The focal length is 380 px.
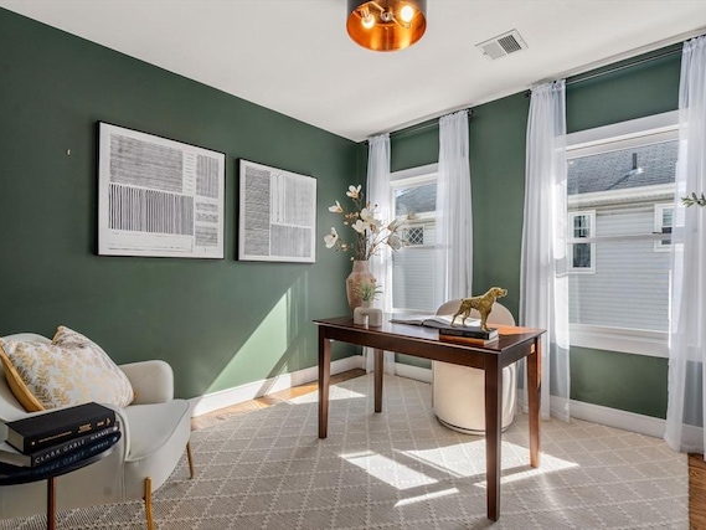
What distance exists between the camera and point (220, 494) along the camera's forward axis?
6.26 feet

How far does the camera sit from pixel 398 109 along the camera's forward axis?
349 centimetres

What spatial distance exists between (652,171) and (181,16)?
3214 millimetres

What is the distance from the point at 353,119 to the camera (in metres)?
3.76

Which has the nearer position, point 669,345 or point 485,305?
point 485,305

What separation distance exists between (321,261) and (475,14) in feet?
8.45

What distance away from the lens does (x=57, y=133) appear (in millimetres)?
2418

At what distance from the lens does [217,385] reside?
124 inches

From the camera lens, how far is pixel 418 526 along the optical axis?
1.65m

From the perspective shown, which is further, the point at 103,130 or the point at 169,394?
the point at 103,130

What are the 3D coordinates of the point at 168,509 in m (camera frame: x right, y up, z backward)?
(-0.85, -1.13, -1.79)

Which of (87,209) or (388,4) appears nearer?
(388,4)

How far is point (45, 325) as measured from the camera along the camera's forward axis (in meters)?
2.37

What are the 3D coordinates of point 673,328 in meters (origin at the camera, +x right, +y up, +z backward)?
(2.02, -0.40, -2.29)

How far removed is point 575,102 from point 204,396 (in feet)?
12.1

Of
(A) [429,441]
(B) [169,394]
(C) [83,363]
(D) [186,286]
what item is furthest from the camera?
(D) [186,286]

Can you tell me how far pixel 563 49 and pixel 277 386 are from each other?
350 centimetres

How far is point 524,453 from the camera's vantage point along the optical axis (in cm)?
226

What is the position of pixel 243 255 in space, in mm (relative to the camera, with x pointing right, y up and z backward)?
(-936, 86, -3310)

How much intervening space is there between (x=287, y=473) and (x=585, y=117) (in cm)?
316

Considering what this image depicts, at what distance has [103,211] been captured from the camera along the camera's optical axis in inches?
101

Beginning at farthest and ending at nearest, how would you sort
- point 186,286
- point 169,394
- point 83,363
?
point 186,286, point 169,394, point 83,363

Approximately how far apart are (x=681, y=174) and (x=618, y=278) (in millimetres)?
781
